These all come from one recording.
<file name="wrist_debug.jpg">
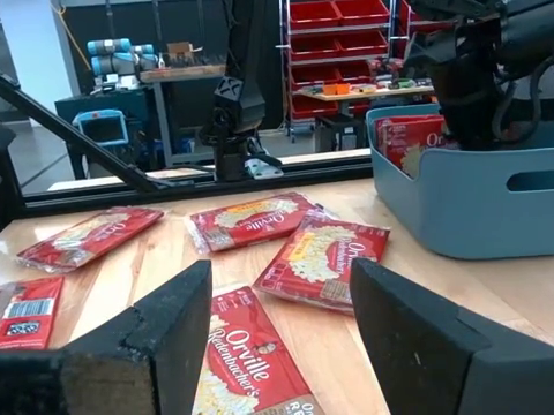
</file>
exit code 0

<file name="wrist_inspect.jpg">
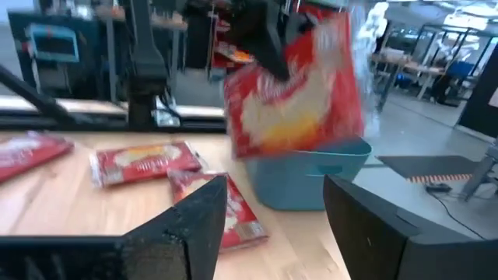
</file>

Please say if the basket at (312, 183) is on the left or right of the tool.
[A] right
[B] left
[A]
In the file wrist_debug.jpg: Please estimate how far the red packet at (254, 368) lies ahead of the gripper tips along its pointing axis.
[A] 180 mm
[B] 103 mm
[B]
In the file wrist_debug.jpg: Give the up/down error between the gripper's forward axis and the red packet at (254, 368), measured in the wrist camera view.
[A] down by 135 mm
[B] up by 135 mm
[A]
